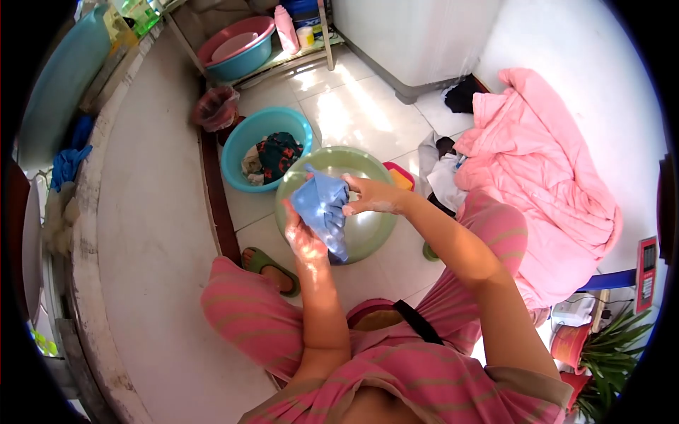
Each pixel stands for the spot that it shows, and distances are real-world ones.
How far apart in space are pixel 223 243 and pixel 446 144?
951 millimetres

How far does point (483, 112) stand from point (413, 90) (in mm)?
340

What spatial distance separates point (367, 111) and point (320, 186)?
0.722m

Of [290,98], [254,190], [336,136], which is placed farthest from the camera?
[290,98]

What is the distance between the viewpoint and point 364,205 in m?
0.358

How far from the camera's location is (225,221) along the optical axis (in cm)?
79.0

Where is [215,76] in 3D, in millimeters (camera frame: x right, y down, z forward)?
(-585, -619, 750)

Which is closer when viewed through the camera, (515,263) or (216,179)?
(515,263)

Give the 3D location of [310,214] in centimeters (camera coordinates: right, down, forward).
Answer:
(-4.8, 0.9, 34.6)

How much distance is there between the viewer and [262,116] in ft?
2.607

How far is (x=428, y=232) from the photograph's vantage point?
34.5 centimetres

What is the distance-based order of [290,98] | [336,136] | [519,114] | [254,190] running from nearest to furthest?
1. [519,114]
2. [254,190]
3. [336,136]
4. [290,98]

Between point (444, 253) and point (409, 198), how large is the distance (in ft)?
0.364

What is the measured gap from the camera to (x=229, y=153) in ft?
2.509

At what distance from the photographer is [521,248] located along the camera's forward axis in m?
0.299

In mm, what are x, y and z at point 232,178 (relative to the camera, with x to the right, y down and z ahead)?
(-409, -119, 747)

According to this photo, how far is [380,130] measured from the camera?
88.8 cm

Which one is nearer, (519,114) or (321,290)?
(321,290)

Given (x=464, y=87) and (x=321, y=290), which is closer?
(x=321, y=290)

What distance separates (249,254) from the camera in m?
0.748

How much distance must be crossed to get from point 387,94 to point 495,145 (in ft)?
1.960

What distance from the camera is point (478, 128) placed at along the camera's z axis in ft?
2.153

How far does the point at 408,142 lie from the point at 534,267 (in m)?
0.692
